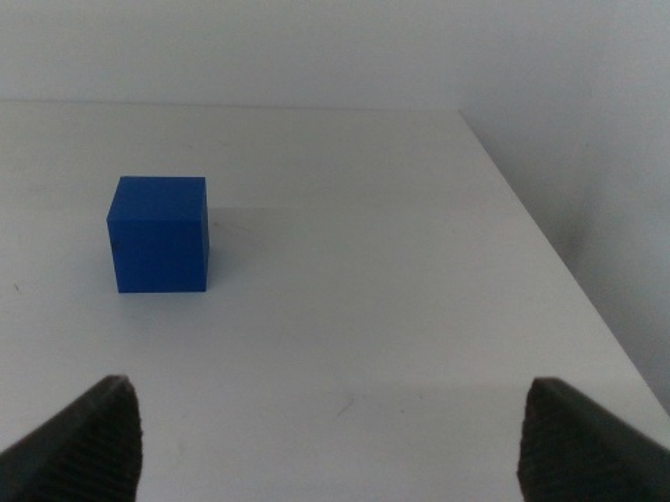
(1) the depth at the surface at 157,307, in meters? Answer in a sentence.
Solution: Along the camera's viewing axis, the surface at 157,307 is 0.368 meters out.
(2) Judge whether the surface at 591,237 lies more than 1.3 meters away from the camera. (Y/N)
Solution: N
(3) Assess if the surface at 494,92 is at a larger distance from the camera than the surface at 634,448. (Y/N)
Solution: Y
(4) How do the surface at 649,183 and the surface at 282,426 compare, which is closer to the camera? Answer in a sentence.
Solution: Of the surface at 649,183 and the surface at 282,426, the one in front from the camera's view is the surface at 282,426.
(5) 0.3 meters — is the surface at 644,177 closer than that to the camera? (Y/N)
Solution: N
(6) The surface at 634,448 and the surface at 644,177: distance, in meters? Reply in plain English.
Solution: Straight-line distance, the surface at 634,448 to the surface at 644,177: 0.566 meters.
